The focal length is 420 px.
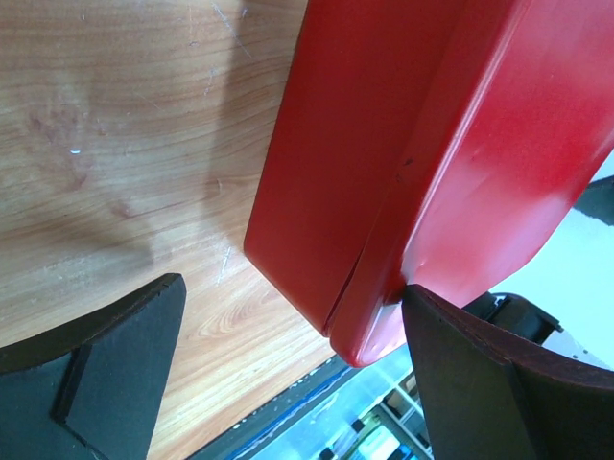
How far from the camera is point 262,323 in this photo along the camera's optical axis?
0.255 m

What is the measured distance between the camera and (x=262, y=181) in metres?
0.164

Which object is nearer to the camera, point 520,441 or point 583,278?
point 520,441

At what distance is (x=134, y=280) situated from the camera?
0.492 feet

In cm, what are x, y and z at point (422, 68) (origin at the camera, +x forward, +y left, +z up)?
(10.4, -2.9, 4.0)

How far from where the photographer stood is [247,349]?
0.864 feet

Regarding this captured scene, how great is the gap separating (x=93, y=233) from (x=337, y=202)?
3.01 inches

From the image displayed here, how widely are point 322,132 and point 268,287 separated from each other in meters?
0.120

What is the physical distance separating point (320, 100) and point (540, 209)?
147 mm

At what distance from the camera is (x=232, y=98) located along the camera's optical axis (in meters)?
0.130

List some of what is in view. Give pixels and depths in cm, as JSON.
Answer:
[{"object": "box", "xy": [415, 163], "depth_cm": 11.1}]

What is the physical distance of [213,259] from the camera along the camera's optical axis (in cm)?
17.7

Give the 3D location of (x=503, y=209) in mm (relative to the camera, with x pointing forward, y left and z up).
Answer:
(172, -80, 8)

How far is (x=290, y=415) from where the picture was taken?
0.443 m

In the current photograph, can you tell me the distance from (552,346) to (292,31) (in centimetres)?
59.0

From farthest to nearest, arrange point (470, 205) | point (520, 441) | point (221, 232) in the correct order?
point (221, 232), point (470, 205), point (520, 441)

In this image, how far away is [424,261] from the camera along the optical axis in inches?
5.50

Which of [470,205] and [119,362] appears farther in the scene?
[470,205]
